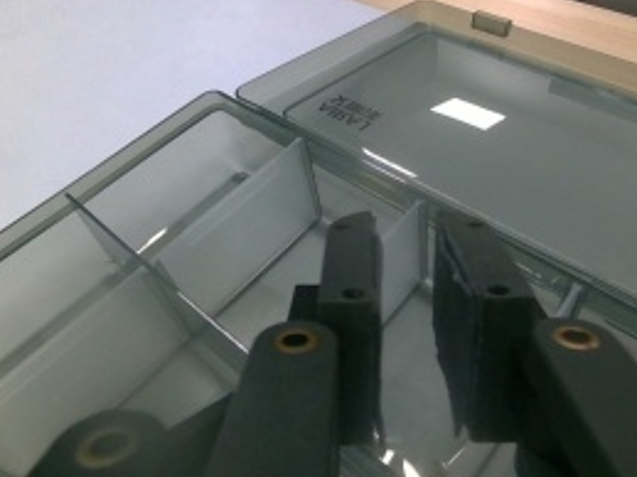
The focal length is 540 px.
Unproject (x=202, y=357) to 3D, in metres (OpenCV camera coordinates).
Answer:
(-0.037, 0.039, 0.179)

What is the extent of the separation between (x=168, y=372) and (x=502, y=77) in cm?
18.6

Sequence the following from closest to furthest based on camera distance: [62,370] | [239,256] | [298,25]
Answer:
[62,370] < [239,256] < [298,25]

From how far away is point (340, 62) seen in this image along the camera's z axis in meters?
0.250

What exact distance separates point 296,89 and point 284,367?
0.181 m

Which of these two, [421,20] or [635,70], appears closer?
[635,70]

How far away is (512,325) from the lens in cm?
7.0

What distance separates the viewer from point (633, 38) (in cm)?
28.9

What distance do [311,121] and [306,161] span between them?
0.040 meters

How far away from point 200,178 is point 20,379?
0.304ft

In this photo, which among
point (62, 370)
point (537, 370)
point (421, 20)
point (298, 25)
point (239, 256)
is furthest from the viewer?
point (298, 25)

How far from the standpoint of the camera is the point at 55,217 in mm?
178

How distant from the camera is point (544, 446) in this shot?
6.3cm

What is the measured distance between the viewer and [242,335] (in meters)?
0.182

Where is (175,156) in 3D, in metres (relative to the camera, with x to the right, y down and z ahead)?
(-0.051, -0.030, 0.195)

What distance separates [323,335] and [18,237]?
137 mm

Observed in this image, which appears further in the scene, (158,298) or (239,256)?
(239,256)

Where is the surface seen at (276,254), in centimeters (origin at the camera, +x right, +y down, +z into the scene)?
(-1.5, 0.6, 19.7)

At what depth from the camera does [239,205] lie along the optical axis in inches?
6.71

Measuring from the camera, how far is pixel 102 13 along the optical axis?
0.342 m

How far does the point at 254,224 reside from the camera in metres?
0.180

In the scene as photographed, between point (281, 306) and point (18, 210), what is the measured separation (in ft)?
0.434

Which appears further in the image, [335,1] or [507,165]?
[335,1]
